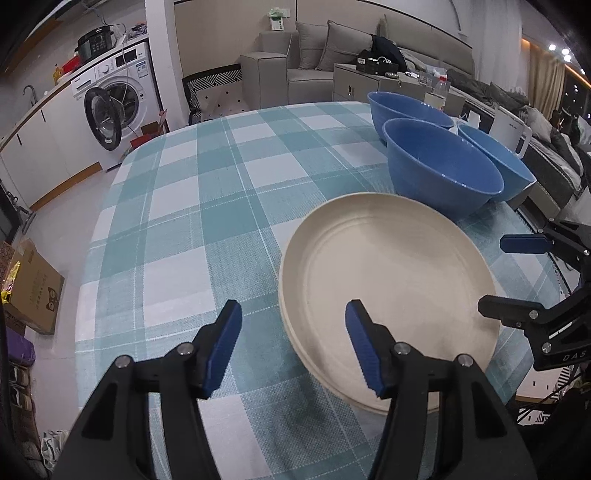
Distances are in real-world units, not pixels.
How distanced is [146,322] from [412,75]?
1609mm

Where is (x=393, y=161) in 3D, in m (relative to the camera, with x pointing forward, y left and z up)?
(0.213, -0.106, 0.090)

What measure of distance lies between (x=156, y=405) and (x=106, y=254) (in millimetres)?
201

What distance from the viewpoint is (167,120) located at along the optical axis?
1.255 meters

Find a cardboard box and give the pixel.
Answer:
[33, 291]

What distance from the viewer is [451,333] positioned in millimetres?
153

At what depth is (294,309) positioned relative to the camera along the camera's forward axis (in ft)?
0.490

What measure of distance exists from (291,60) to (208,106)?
0.863m

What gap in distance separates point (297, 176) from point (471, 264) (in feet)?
0.801

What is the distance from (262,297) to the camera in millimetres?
193

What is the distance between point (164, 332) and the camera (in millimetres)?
168

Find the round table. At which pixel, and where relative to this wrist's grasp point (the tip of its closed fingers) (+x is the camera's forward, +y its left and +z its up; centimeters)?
(192,236), offset (10.7, 11.3, 4.5)

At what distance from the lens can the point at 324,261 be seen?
7.73 inches

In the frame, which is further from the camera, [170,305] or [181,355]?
[170,305]

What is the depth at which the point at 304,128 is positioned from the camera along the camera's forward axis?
40.8 centimetres

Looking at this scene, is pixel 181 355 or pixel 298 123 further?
pixel 298 123

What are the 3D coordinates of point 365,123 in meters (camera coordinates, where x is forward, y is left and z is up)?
(0.437, -0.161, 0.272)

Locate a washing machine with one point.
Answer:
[114, 107]

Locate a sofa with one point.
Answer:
(314,62)

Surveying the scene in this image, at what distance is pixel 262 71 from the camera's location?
3.409 ft

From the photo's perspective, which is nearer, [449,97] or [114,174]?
[449,97]

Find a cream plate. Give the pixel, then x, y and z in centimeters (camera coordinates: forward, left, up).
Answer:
(388, 273), at (19.8, -8.8, -2.6)
